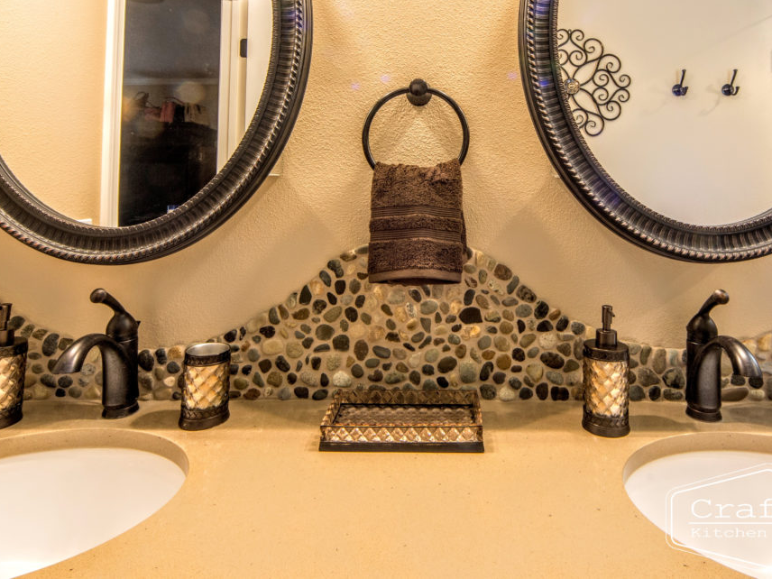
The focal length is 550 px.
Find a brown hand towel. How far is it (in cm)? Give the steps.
Position in the image: (417, 224)
Opposite edges: (414, 282), (418, 166)
Size in pixels = sqrt((418 - 414)^2 + (282 - 166)^2) = 116 px
Physical size ≈ 16.7 cm
Distance from the camera = focal length * physical size / size in pixels = 550 * 16.7 / 116 = 79.2 cm
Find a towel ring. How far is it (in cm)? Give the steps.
Position in the image: (415, 100)
Opposite edges: (364, 121), (459, 108)
Size in pixels = sqrt((459 - 364)^2 + (121 - 108)^2) = 96 px
Physical size ≈ 15.3 cm
Distance from the camera = focal length * physical size / size in pixels = 550 * 15.3 / 96 = 87.7 cm
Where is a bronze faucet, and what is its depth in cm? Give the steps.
Position in the image: (110, 358)
Opposite edges: (100, 289), (117, 417)
Size in pixels = sqrt((117 - 100)^2 + (417 - 289)^2) = 129 px
Physical size ≈ 19.4 cm
Distance from the camera = focal length * physical size / size in pixels = 550 * 19.4 / 129 = 82.7 cm
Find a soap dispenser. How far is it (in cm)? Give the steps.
Position in the image: (606, 381)
Opposite edges: (605, 304), (606, 436)
Size in pixels = sqrt((606 - 605)^2 + (436 - 304)^2) = 132 px
Physical size ≈ 19.0 cm
Distance from the camera = focal length * physical size / size in pixels = 550 * 19.0 / 132 = 79.2 cm
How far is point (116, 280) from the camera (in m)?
0.91
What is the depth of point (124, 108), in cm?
82.8
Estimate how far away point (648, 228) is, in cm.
84.3
